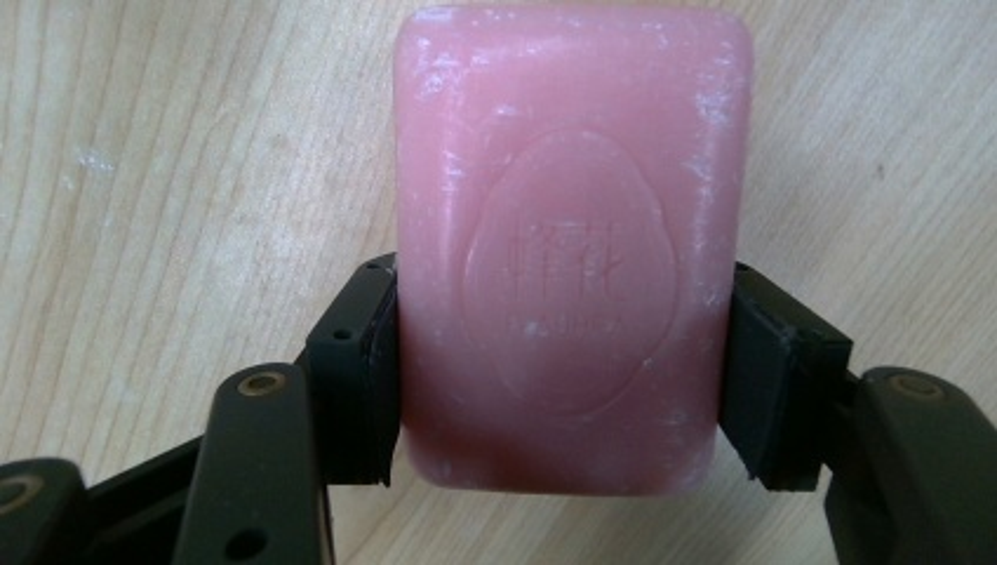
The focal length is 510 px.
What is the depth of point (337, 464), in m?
0.071
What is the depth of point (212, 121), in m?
0.099
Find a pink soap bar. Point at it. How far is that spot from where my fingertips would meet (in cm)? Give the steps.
Where the fingertips would meet: pixel (542, 316), depth ≈ 11.4 cm
Pink soap bar: pixel (572, 107), depth ≈ 6.7 cm
Forward = object depth − fingertip depth = 6.7 − 11.4 = -4.7 cm
Right of the fingertips ≈ 0.0 cm
Down from the fingertips ≈ -3.0 cm
Straight-line distance = √(forward² + right² + down²) = √((-4.7)² + 0.0² + (-3.0)²) = 5.6 cm
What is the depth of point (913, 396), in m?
0.063
